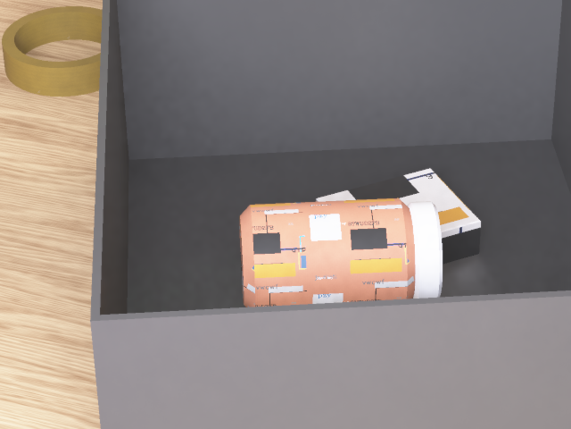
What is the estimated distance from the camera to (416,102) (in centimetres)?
123.1

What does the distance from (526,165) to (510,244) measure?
0.09m

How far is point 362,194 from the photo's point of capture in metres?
1.16

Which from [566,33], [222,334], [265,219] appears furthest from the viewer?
[566,33]

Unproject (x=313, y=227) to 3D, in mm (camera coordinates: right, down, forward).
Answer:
(15, 7, 992)

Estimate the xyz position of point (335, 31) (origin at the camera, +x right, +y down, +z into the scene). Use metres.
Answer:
(0.033, -0.120, 1.196)

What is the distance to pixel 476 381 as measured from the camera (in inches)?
33.70

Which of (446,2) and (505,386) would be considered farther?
(446,2)

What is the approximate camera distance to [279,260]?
0.99 m

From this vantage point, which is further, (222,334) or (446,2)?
(446,2)

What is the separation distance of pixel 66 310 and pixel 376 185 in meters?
0.21

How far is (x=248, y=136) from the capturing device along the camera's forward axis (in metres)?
1.24

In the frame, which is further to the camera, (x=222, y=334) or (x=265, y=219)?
(x=265, y=219)

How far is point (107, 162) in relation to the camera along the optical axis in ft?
3.14

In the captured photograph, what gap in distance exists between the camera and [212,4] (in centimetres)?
117.9

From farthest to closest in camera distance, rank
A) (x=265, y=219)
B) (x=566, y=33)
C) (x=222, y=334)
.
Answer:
1. (x=566, y=33)
2. (x=265, y=219)
3. (x=222, y=334)

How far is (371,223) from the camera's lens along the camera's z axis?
3.260 feet

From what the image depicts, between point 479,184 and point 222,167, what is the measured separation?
0.570 ft

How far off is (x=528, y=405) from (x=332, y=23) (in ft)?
1.31

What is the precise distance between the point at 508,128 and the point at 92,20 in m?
0.34

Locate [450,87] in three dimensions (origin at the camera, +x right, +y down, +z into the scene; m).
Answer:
(0.111, -0.086, 1.226)

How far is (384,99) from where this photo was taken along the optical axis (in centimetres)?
122.8

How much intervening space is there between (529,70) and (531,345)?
411 millimetres
